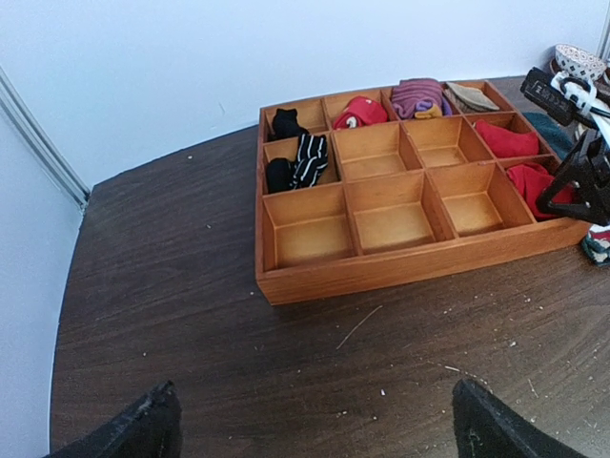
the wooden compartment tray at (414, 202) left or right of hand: right
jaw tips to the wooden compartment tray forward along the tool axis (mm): 251
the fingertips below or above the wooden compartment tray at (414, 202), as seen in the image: below
